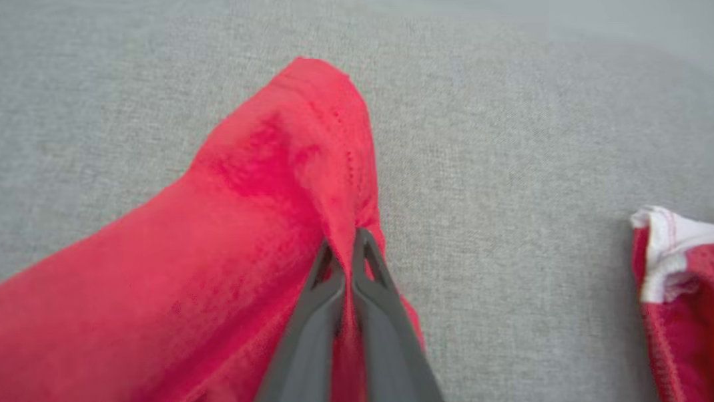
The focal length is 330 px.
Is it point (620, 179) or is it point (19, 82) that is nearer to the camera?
point (19, 82)

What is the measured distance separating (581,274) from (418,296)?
77mm

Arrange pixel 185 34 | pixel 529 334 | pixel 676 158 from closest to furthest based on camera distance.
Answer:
1. pixel 529 334
2. pixel 185 34
3. pixel 676 158

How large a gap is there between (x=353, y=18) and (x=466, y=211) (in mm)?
137

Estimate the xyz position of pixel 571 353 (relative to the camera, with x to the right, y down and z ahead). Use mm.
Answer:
(86, 61, 133)

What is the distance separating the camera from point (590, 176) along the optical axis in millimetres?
175

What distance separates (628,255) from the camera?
15.8cm

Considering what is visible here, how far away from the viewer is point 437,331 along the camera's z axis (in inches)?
4.98

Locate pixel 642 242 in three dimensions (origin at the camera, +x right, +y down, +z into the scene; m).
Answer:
(0.125, 0.018, 0.148)

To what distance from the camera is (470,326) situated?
13.0 centimetres

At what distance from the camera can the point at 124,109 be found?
5.62 inches

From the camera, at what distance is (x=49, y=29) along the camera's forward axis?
16.0cm

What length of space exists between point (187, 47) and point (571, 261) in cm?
21.4

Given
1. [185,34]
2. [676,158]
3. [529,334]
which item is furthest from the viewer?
[676,158]

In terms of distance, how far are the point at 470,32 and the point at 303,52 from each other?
0.365ft

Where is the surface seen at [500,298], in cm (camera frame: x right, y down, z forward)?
(5.8, 4.0, 13.7)

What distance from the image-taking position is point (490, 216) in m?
0.153

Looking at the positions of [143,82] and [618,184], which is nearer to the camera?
[143,82]

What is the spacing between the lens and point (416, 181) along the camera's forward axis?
15.3 centimetres

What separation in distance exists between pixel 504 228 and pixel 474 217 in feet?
0.047

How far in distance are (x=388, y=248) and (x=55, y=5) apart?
22.7 centimetres

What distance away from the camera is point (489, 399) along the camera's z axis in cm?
12.0

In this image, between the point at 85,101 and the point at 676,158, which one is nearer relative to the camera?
the point at 85,101
